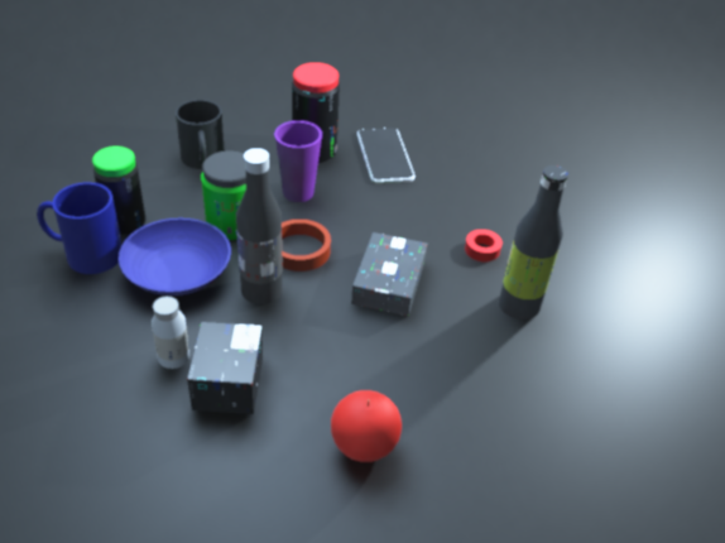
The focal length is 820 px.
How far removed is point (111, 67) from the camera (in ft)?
5.277

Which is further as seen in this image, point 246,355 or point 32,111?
point 32,111

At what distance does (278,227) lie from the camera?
1.083m

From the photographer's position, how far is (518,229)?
1088 millimetres

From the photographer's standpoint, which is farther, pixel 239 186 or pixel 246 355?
pixel 239 186

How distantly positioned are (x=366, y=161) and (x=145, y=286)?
45.8cm

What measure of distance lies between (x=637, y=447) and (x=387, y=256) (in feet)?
1.381

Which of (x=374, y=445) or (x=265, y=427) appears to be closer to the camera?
(x=374, y=445)

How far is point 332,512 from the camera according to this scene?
92.1cm

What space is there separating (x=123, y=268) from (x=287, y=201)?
307 millimetres

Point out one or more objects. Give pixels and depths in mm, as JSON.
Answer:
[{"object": "jar", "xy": [317, 102], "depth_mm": 1325}, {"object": "bottle", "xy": [534, 249], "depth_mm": 1077}]

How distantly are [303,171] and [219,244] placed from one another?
0.602 ft

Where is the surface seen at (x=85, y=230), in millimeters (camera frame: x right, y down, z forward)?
(-384, -57, 1126)

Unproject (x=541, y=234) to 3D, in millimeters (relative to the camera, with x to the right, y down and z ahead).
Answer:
(228, -47, 1065)

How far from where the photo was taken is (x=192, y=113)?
4.548 ft

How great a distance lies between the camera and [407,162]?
4.639 ft

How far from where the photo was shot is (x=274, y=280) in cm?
113.7

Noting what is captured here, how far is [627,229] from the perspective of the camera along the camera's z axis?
1327 millimetres
